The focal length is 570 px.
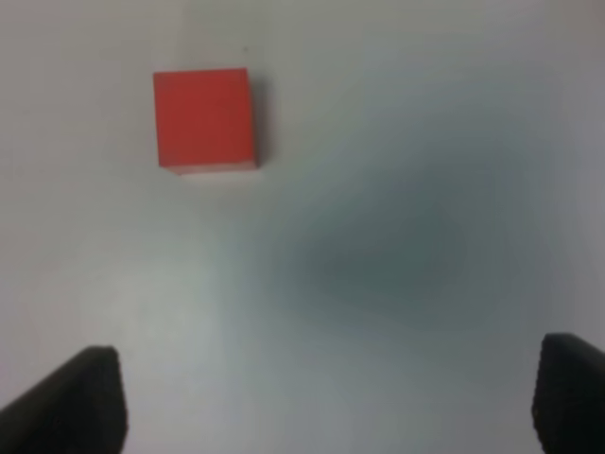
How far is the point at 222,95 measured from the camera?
0.240 m

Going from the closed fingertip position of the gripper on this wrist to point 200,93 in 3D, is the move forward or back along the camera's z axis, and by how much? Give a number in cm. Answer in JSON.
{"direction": "forward", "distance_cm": 12.0}

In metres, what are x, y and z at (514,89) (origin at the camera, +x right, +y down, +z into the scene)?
(0.105, -0.069, 0.290)

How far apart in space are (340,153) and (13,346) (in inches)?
7.10

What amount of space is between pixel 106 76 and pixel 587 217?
0.246m

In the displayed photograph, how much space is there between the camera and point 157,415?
10.85 inches

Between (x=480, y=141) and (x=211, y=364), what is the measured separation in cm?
17.2

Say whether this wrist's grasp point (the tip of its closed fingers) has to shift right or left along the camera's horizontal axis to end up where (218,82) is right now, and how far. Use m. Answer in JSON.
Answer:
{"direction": "left", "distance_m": 0.038}

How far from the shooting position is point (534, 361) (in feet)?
0.936

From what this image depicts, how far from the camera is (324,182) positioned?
0.283m

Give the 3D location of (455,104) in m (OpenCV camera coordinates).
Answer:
(0.075, -0.061, 0.288)

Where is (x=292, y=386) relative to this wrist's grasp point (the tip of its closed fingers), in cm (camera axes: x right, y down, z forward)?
(-0.8, 4.7, 15.9)

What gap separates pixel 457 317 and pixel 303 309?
0.075m

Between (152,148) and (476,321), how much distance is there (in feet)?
0.588

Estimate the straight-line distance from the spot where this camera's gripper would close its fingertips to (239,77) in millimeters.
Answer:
157

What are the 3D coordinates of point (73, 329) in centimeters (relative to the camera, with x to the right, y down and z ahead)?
(-10.9, 4.8, 27.5)

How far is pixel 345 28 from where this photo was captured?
0.943 ft

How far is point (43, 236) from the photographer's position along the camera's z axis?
0.276m

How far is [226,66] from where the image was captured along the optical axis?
283 mm

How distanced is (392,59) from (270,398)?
0.177 meters

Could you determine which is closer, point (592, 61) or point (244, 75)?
point (244, 75)

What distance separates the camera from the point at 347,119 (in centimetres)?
28.5

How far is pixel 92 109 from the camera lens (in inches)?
11.00

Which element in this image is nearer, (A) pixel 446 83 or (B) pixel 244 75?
(B) pixel 244 75
